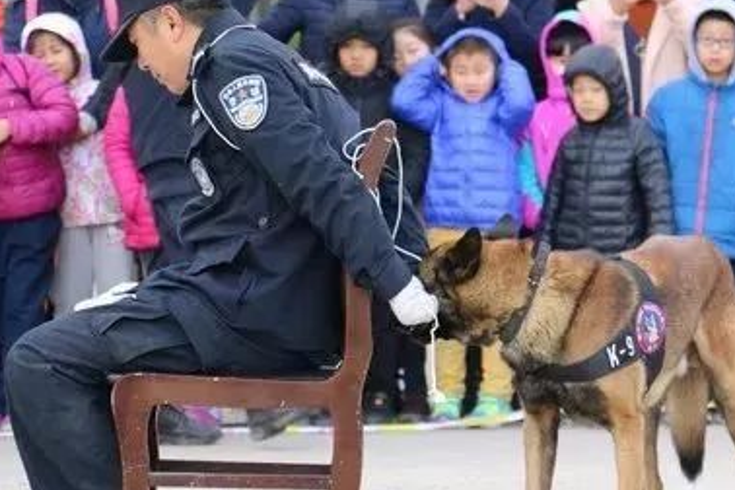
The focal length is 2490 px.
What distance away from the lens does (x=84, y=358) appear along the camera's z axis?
6.49 metres

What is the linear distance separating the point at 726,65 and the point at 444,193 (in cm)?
132

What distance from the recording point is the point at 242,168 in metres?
6.52

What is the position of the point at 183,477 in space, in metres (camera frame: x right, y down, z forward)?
(-0.48, 0.61, 6.50)

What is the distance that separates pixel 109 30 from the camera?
10.9 m

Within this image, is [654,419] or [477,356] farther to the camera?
[477,356]

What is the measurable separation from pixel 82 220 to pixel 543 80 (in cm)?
220

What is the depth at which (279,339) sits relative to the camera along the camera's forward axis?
6543 millimetres

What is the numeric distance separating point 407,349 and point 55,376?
4568mm

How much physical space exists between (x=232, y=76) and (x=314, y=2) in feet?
15.7

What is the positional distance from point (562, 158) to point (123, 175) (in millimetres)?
1858

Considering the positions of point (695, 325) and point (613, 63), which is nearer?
point (695, 325)

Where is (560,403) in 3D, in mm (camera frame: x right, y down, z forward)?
(515, 422, 6605)

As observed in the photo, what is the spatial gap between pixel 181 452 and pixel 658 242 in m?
3.35

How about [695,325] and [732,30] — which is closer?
[695,325]

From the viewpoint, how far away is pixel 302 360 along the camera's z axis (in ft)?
21.9

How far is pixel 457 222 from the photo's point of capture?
34.9 ft

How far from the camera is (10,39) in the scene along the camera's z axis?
36.5 feet

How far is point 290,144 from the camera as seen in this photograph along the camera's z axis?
6.32 meters

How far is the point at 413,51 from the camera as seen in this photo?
1092cm

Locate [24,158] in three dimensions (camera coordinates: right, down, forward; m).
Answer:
(-1.46, -0.37, 10.65)
